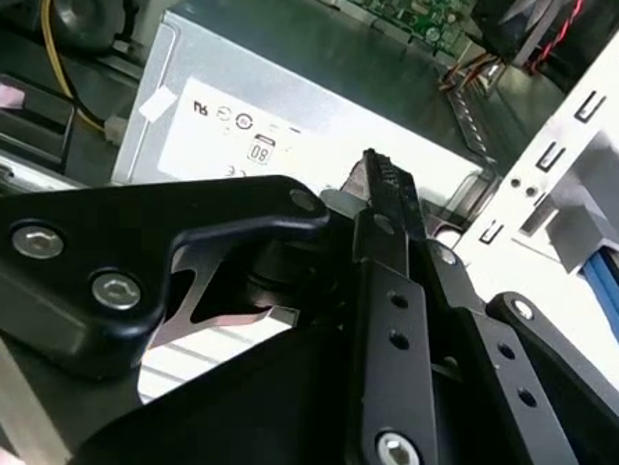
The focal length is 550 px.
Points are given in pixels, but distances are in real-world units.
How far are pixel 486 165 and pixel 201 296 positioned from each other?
0.492 feet

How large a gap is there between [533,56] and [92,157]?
7.69 inches

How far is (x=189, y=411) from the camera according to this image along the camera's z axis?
0.221ft

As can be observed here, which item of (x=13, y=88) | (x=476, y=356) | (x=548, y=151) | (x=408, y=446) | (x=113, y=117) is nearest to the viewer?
(x=408, y=446)

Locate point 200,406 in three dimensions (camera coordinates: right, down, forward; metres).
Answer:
(-0.013, 0.021, 0.069)

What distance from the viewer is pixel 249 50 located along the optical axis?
198 millimetres

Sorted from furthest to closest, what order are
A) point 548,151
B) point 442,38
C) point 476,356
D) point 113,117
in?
point 442,38 → point 113,117 → point 548,151 → point 476,356

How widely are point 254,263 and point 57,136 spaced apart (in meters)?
0.16

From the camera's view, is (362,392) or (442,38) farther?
(442,38)

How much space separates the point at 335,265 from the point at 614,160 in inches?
12.52

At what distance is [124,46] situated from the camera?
35.1 centimetres

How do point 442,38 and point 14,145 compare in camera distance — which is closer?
point 14,145

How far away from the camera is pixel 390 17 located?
0.32m

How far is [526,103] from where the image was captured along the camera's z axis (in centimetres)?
24.4

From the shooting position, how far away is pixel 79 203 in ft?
0.29

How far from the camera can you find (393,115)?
0.21 m

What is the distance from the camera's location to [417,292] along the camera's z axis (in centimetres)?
9.7

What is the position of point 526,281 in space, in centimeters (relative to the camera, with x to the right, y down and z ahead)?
(17.6, 3.9, 43.6)

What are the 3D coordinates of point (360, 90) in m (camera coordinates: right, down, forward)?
(0.020, -0.057, 0.219)

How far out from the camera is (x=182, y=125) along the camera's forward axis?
216 millimetres

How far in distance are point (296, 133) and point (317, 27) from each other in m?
0.09

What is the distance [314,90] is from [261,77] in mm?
20

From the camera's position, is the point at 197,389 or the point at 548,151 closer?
the point at 197,389
